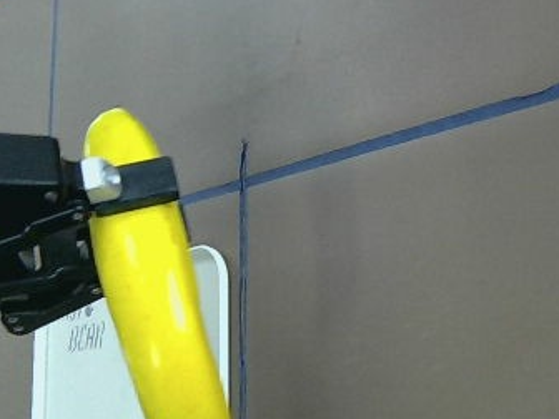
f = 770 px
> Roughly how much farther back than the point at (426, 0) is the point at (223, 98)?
0.183 metres
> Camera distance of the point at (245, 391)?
0.671 metres
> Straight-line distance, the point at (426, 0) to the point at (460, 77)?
0.072 metres
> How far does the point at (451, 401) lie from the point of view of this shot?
0.505 metres
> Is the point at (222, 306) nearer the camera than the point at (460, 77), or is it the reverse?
the point at (460, 77)
